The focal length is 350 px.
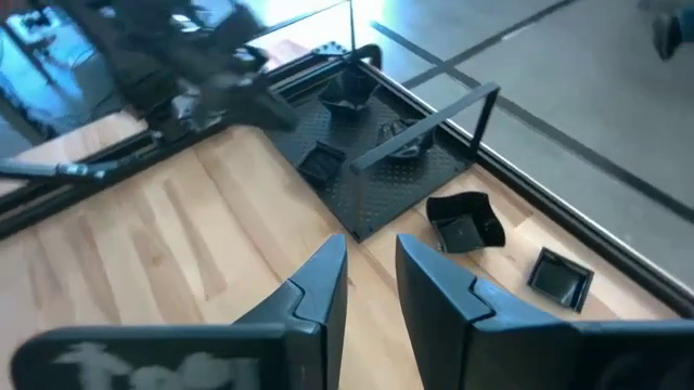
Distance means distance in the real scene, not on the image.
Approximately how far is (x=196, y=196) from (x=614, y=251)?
1.926 ft

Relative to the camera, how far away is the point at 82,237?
520mm

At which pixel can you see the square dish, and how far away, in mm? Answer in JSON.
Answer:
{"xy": [561, 277], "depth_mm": 431}

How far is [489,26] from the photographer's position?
2.363m

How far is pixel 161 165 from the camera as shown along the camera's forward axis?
0.598 meters

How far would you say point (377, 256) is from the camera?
18.63 inches

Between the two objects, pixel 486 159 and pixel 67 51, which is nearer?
pixel 486 159

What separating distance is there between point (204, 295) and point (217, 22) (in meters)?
0.325

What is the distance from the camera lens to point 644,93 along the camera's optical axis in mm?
1872

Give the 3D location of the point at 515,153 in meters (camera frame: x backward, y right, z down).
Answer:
(-1.679, 0.812, -0.186)

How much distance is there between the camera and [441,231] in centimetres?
48.3

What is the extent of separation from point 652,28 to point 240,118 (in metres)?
2.904

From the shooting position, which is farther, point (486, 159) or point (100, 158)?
point (100, 158)

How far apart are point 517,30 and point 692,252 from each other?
5.376ft

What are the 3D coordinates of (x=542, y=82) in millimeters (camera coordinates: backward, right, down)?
(-1978, 1113, -618)

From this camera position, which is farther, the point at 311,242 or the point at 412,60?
the point at 412,60

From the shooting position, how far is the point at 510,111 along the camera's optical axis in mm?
1856

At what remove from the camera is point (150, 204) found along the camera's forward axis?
550mm
